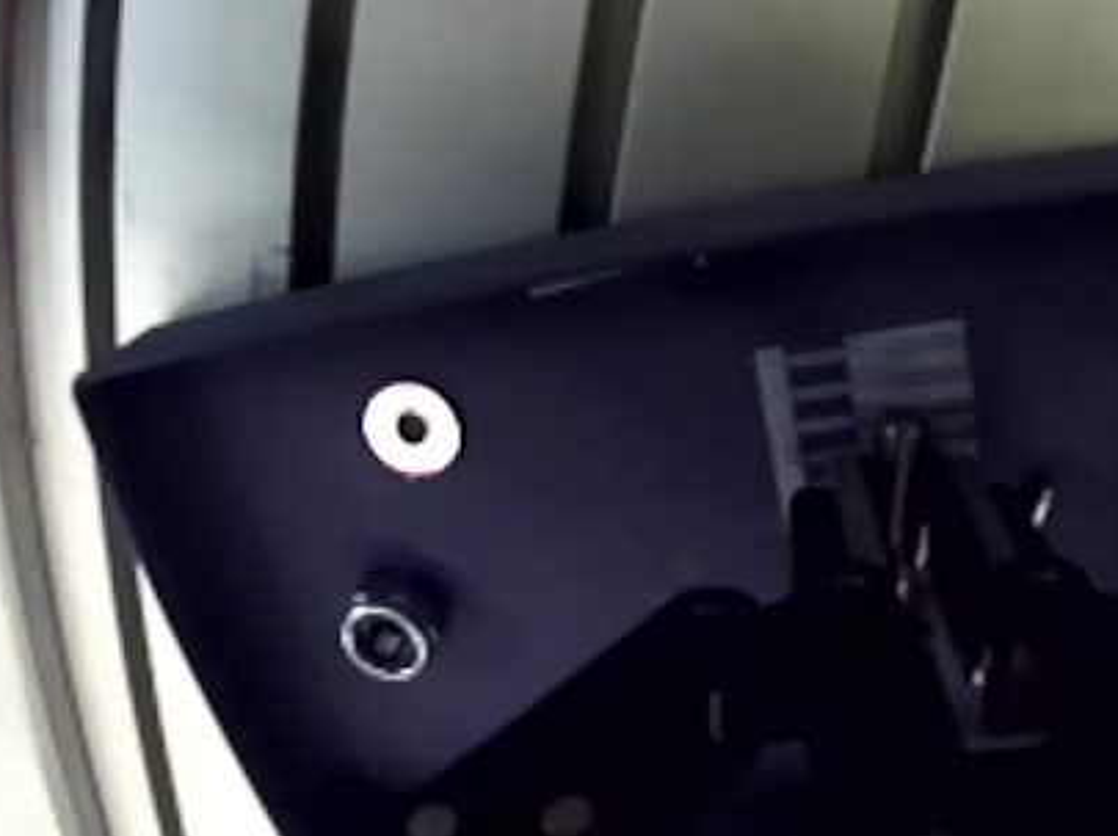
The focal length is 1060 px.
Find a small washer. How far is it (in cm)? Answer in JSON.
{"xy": [409, 418], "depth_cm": 18.7}
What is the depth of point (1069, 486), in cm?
18.5
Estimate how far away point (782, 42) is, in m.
0.165
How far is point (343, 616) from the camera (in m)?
0.203
